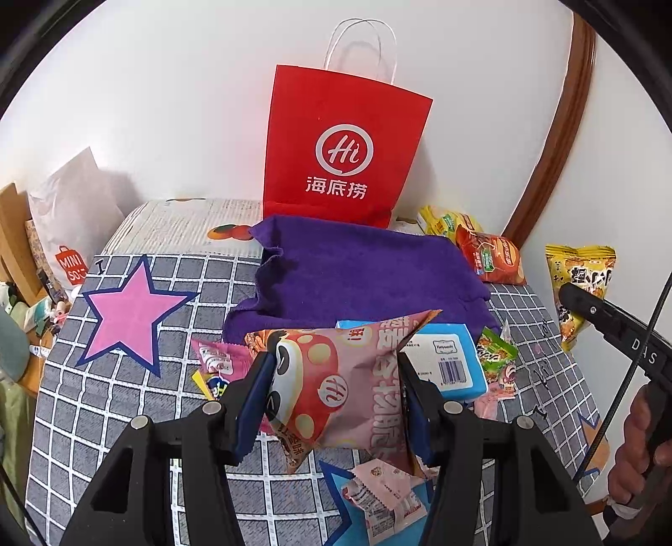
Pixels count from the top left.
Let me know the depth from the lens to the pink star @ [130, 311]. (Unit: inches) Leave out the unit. 10
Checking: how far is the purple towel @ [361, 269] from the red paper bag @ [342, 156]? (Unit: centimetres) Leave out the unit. 17
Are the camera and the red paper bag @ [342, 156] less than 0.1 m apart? no
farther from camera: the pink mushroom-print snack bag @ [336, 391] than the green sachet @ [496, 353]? no
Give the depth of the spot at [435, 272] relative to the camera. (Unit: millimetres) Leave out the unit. 420
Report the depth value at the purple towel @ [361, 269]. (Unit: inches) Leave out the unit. 15
